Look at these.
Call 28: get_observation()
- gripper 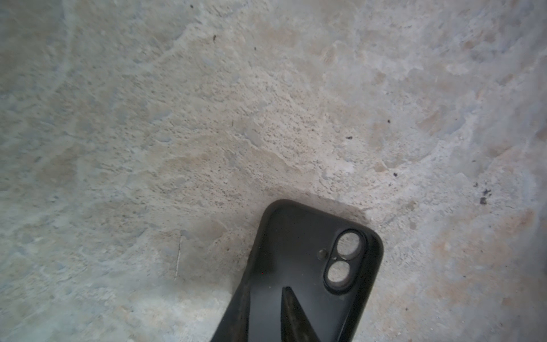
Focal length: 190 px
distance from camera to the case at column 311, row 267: 11.7 cm
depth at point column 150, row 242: 10.3 cm
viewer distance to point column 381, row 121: 11.7 cm
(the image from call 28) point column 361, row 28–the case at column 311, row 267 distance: 13.4 cm
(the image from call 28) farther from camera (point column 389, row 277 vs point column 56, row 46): Point column 389, row 277
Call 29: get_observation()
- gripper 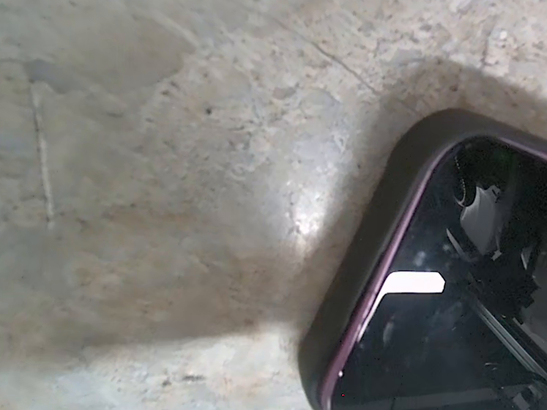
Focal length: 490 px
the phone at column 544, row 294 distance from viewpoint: 11.5 cm
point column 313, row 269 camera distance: 11.0 cm
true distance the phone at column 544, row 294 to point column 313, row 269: 5.9 cm
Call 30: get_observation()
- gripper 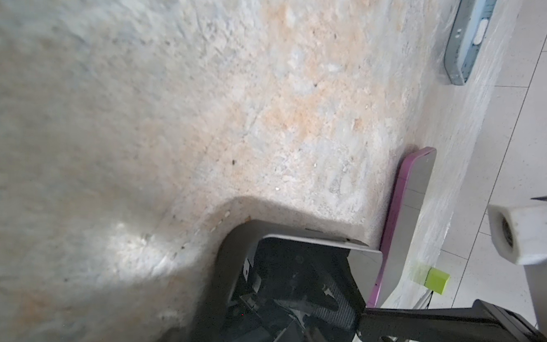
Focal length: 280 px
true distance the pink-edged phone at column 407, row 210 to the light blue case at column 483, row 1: 18.6 cm
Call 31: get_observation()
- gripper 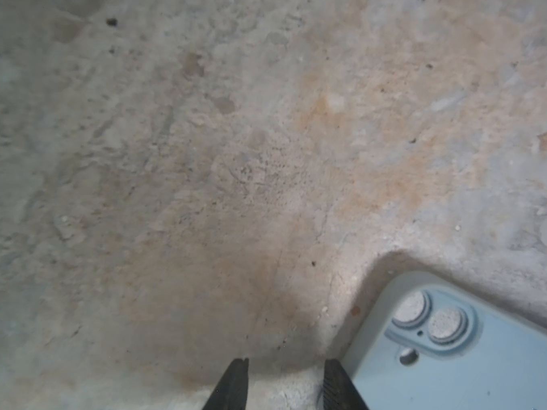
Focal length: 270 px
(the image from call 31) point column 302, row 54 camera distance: 8.4 cm
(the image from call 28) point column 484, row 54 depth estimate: 12.4 cm
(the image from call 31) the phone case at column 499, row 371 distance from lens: 10.3 cm
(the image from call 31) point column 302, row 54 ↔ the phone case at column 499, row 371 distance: 13.6 cm
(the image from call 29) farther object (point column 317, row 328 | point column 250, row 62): Point column 317, row 328
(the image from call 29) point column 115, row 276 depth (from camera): 9.9 cm
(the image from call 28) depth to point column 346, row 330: 12.2 cm
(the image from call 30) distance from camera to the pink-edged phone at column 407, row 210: 25.9 cm
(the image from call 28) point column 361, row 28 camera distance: 11.0 cm
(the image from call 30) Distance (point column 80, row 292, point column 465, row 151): 58.7 cm
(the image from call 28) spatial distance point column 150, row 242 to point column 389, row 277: 15.2 cm
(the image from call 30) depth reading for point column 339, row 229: 17.7 cm
